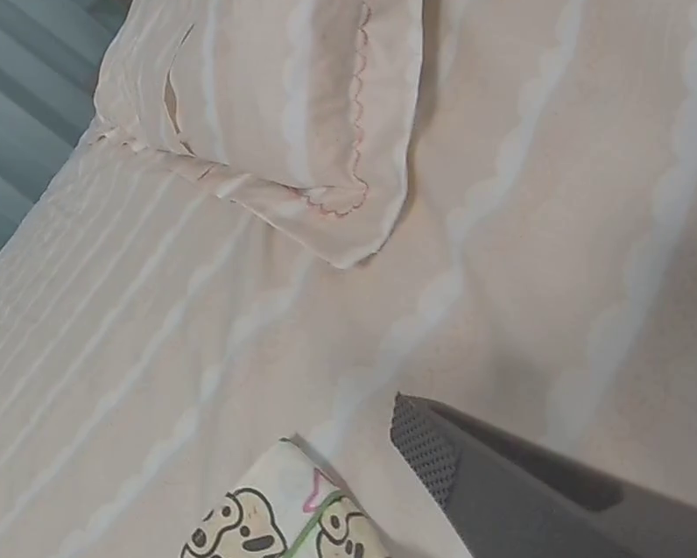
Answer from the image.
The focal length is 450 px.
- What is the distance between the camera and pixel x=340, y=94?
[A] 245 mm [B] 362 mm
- A
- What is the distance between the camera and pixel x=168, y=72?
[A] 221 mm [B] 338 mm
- B
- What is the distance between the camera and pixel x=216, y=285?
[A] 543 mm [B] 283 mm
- B
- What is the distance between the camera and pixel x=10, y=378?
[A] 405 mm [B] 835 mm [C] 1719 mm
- A
